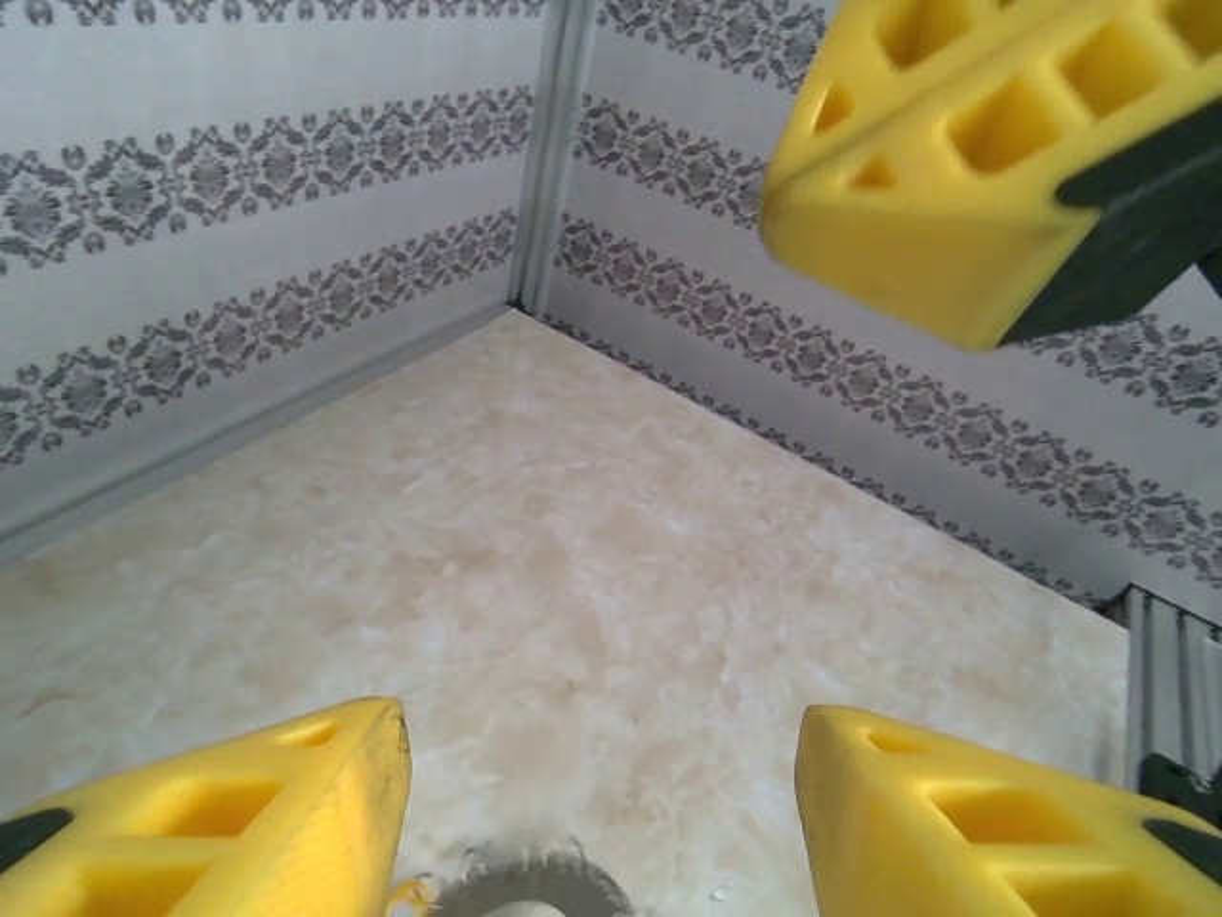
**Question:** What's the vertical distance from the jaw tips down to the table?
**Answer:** 35.0 centimetres

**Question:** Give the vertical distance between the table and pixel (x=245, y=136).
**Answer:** 22.8 centimetres

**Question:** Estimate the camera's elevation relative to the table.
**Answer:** 43.4 centimetres

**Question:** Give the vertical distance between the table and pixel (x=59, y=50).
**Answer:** 28.9 centimetres

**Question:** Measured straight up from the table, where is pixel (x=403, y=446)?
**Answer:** 0.0 centimetres

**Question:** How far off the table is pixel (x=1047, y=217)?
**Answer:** 41.2 centimetres

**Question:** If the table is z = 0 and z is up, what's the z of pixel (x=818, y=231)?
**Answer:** 40.0 centimetres

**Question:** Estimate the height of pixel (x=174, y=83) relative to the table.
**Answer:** 26.7 centimetres

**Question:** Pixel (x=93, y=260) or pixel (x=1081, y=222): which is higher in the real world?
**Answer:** pixel (x=1081, y=222)

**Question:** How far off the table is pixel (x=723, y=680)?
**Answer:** 0.0 centimetres

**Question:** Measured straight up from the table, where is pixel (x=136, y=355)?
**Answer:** 8.4 centimetres

